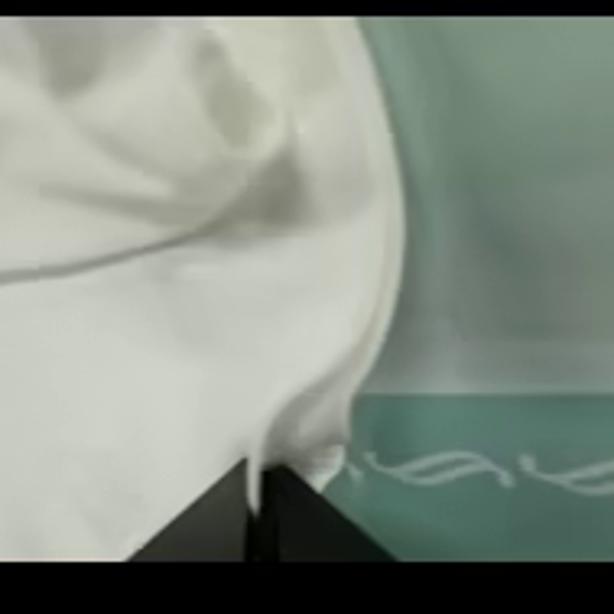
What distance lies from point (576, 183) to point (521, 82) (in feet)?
0.07

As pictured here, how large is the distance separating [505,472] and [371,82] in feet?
0.31

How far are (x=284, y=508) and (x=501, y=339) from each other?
6.0 centimetres

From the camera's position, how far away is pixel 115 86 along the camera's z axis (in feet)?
0.56

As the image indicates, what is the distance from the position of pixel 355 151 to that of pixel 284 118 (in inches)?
0.67

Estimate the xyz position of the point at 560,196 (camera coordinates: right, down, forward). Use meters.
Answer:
(0.048, -0.021, 0.146)

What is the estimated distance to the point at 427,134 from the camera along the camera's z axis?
0.15 m

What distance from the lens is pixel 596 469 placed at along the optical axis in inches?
6.72

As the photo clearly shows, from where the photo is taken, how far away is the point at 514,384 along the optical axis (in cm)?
17.0

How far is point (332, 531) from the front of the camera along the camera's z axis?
0.14 metres

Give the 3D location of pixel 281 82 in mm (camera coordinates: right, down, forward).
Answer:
(-6, -47, 159)

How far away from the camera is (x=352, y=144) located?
0.16m

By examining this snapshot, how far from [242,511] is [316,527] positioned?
0.02 metres

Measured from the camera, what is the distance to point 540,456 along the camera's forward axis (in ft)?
0.57

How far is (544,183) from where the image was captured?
0.15 m

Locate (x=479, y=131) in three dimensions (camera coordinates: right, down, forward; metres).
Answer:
(0.033, -0.034, 0.147)

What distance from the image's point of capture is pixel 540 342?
16.3 cm
